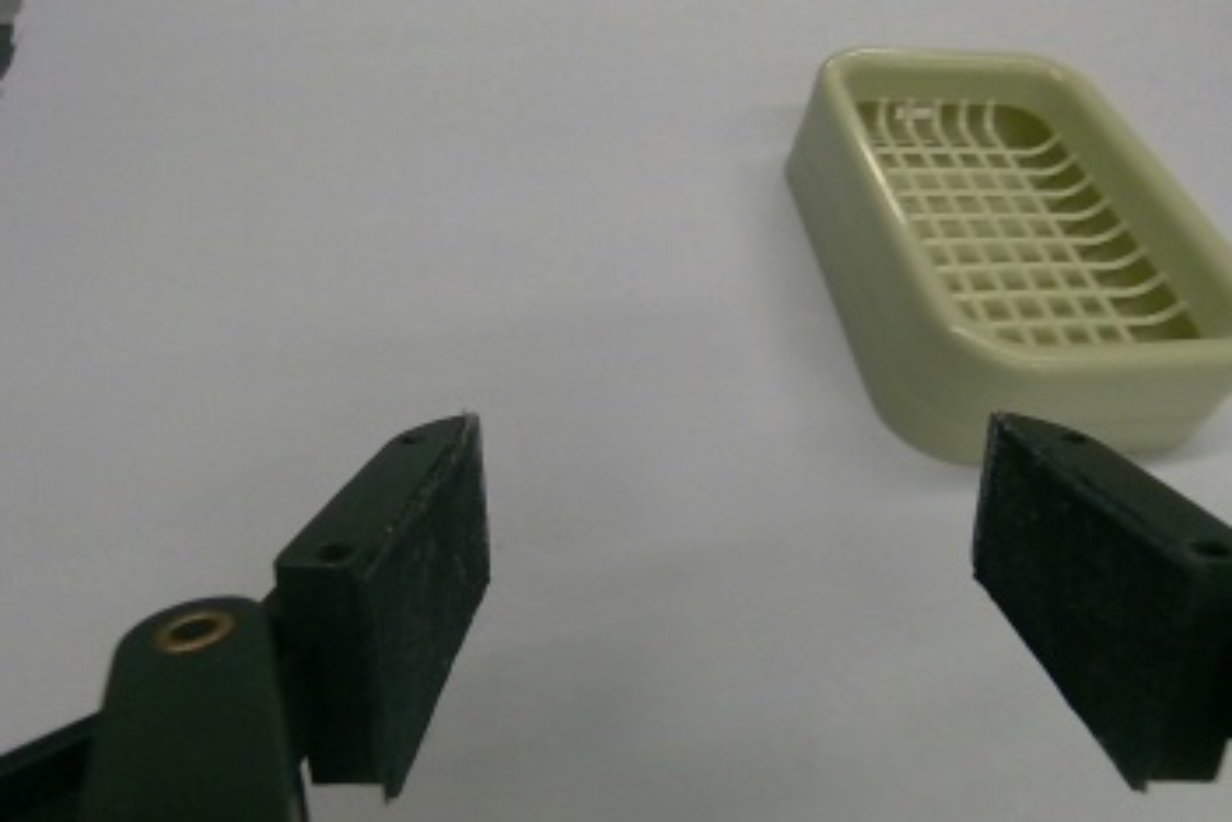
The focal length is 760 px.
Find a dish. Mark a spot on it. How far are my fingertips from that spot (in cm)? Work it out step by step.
Where the fingertips would meet: pixel (719, 470), depth ≈ 11.4 cm
Dish: pixel (1037, 264), depth ≈ 19.2 cm
Forward = object depth - fingertip depth = 19.2 - 11.4 = 7.8 cm
Right of the fingertips ≈ 8.8 cm
Down from the fingertips ≈ -4.7 cm
Straight-line distance = √(forward² + right² + down²) = √(7.8² + 8.8² + (-4.7)²) = 12.7 cm
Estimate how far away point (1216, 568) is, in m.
0.065
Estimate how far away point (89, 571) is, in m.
0.137
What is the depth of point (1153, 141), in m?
0.265
